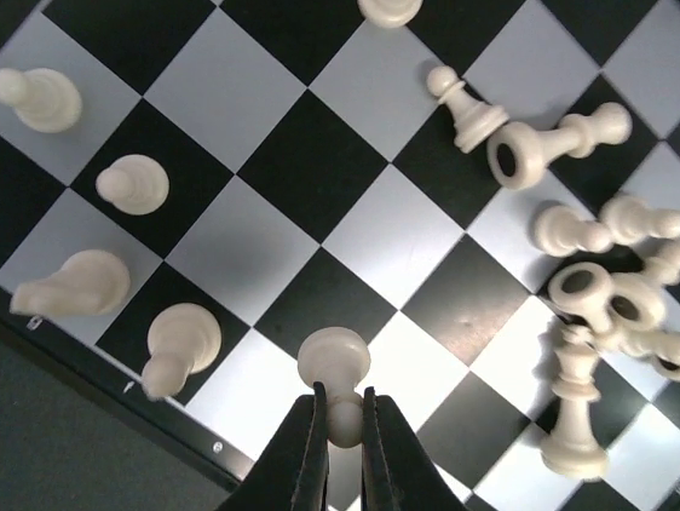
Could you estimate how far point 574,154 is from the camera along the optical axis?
138 mm

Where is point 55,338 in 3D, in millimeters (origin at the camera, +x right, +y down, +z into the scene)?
(-80, 23, 132)

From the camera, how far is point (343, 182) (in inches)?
5.39

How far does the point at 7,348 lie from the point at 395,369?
4.74 inches

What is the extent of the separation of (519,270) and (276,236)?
77mm

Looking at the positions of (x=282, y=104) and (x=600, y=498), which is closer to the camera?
(x=282, y=104)

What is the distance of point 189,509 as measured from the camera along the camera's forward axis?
0.162m

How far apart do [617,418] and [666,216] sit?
76mm

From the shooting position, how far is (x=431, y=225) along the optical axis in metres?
0.143

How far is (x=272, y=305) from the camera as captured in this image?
140 mm

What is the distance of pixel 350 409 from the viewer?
3.22 inches

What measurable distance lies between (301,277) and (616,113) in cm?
10.2

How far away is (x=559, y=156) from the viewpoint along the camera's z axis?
14.5cm

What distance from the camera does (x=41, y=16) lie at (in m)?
0.120

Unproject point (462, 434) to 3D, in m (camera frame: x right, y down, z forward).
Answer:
(0.040, 0.059, 0.155)

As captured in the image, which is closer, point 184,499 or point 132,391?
point 132,391

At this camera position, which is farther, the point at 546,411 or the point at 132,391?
the point at 546,411

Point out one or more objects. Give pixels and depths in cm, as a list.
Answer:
- board (318,161): 13.5 cm
- upright white pawn (334,361): 9.3 cm
